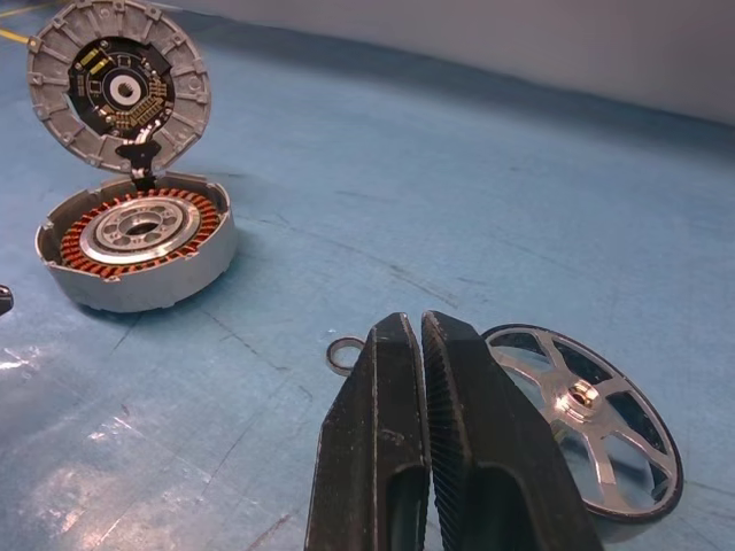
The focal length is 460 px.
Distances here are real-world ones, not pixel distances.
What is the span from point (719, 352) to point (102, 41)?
1.226 ft

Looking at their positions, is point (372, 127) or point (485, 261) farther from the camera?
point (372, 127)

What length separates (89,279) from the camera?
0.211 metres

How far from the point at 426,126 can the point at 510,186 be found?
107mm

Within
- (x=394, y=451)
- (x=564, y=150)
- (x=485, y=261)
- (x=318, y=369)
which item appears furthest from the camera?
(x=564, y=150)

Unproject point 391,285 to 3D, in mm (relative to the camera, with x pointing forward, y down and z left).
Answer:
(259, 5, -16)

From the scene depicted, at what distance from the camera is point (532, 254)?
0.286m

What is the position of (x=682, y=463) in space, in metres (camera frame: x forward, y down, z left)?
(0.188, 0.078, -0.133)

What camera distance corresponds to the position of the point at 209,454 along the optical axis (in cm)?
18.2

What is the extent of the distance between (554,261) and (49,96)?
0.311 meters

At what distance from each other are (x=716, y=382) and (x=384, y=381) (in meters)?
0.224

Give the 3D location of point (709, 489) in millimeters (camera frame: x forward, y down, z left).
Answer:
(180, 85, -138)

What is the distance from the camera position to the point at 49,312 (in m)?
0.231

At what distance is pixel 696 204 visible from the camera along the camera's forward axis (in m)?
0.337

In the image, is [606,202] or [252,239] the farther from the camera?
[606,202]

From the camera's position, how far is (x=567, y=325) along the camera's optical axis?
0.243 m

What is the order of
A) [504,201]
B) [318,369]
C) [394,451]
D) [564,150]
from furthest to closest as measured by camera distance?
[564,150], [504,201], [318,369], [394,451]

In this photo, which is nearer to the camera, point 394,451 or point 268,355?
point 394,451

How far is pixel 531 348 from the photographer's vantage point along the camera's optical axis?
0.709 ft

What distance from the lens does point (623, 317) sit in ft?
0.817

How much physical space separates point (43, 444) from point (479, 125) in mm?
392

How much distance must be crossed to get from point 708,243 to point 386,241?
0.216 metres

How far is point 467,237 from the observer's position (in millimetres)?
296
